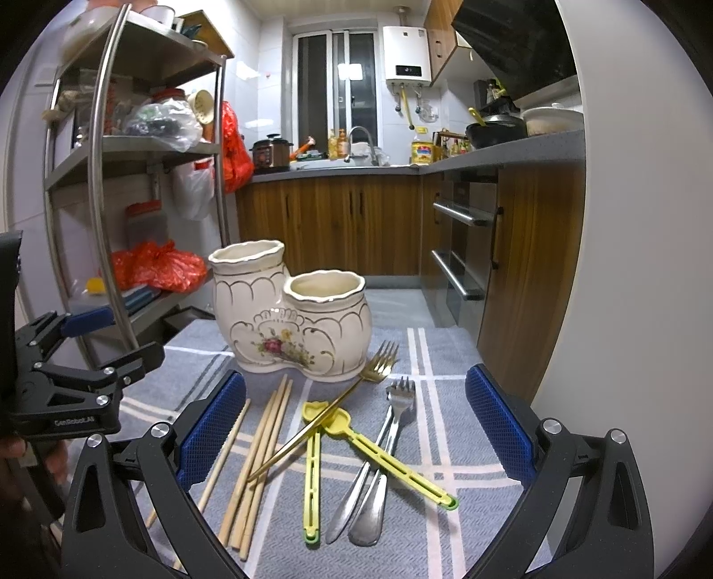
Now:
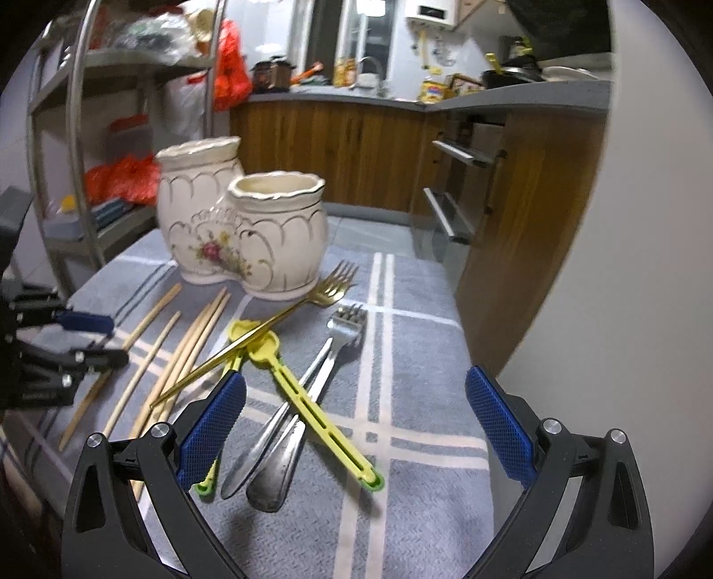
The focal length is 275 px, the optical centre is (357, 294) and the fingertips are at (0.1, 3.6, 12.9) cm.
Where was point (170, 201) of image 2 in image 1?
[231, 303]
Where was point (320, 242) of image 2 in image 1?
[368, 329]
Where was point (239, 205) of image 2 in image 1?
[298, 306]
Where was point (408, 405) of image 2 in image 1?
[462, 448]
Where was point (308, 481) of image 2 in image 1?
[397, 516]
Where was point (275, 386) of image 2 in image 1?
[354, 451]
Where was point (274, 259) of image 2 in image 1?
[335, 350]
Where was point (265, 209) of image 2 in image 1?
[324, 309]
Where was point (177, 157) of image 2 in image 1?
[234, 264]
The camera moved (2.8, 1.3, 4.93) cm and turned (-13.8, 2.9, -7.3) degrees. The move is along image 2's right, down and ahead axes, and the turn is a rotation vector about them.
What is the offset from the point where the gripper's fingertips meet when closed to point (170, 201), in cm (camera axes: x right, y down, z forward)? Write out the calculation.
Match in image 1: (231, 303)
Lens distortion: too large to triangulate
Depth by eye ≈ 18.3 cm
Right of the camera ≈ -15.8 cm
Down from the camera ≈ -7.9 cm
From the fingertips = (right, down, depth) - fingertips = (-15.8, -7.9, 18.3) - (0.1, 3.6, 12.9) = (-15.9, -11.5, 5.4) cm
Would the fingertips close on that exact spot? no
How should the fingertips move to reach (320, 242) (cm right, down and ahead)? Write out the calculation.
Match in image 1: (368, 329)
Lens distortion: small
With the camera's turn undone = (368, 329) rotated by (13.8, -2.9, 7.3) degrees = (354, 263)
Shift in x = 354 - 320 = 34 px
Pixels from centre = 354 - 357 = -3 px
Depth = (focal length · move right - pixels from centre · move ahead) / shift = (275 · 2.8 - (-3) · 4.93) / 34 = (770 - (-14.79)) / 34 = 784.79 / 34 = 23.1 cm
Right of the camera = (x - centre x) · depth / focal length = (320 - 357) · 23.1 / 275 = -3.1 cm
Down from the camera = (y - centre y) · depth / focal length = (242 - 294) · 23.1 / 275 = -4.4 cm
From the fingertips = (right, down, depth) - fingertips = (-3.1, -4.4, 23.1) - (0.1, 3.6, 12.9) = (-3.2, -8.0, 10.2) cm
Would the fingertips close on that exact spot? no
